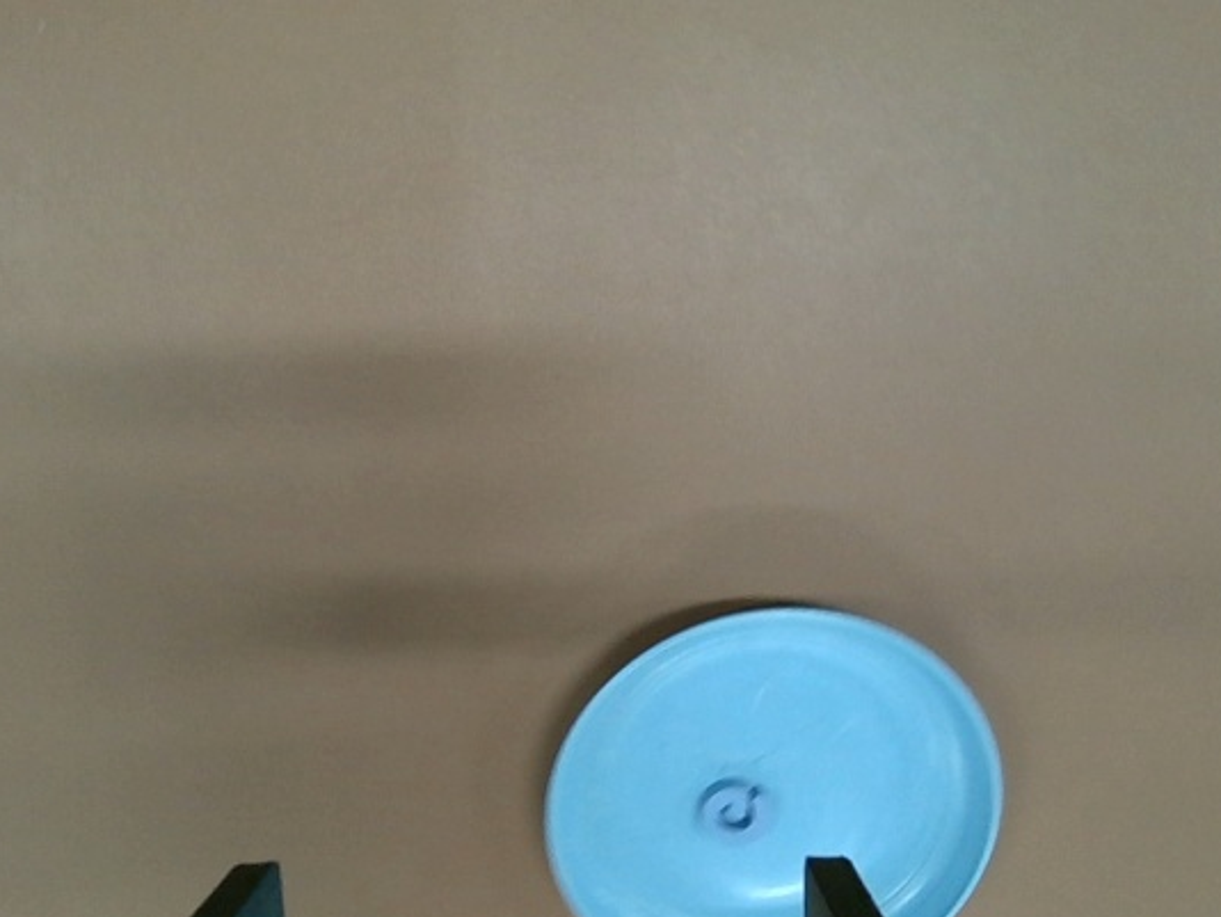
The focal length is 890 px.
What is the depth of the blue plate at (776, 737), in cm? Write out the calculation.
True span ≈ 19.7 cm
Opposite edges: (563, 892), (981, 712)
Span in pixels = √((981 − 563)² + (892 − 712)²) = 455 px
Distance from the camera = focal length × true span ÷ span in pixels = 890 × 19.7 ÷ 455 = 38.5 cm
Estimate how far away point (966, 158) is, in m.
0.33
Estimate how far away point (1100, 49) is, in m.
0.32
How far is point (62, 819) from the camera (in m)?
0.41
